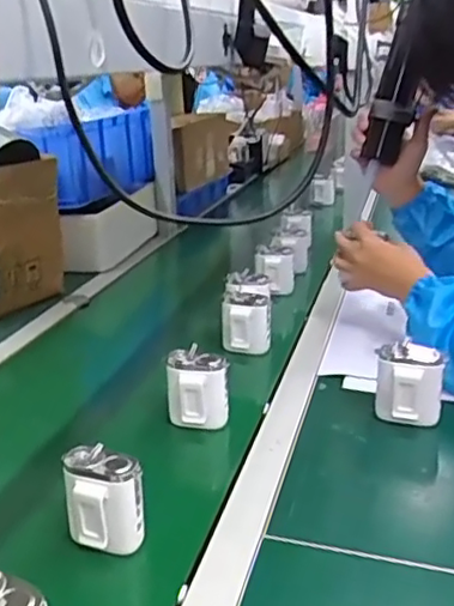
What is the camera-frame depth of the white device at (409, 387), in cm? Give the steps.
Edge pixels: (408, 338), (407, 424)
Physical span across the line of sight: about 9.7 cm
Apparent span = sqrt((408 - 407)^2 + (424 - 338)^2) = 86 px
Focal length: about 690 px
Distance = focal length * physical span / apparent span = 690 * 9.7 / 86 = 77.8 cm
